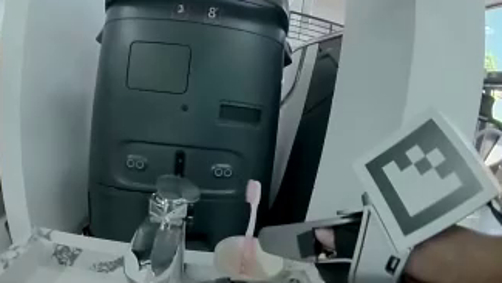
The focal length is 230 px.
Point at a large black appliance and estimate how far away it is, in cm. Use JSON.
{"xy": [193, 56], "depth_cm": 54.9}
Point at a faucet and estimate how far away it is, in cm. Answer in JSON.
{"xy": [166, 251], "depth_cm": 18.6}
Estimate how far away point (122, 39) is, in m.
0.531
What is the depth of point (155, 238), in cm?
19.3
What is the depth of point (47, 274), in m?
0.271
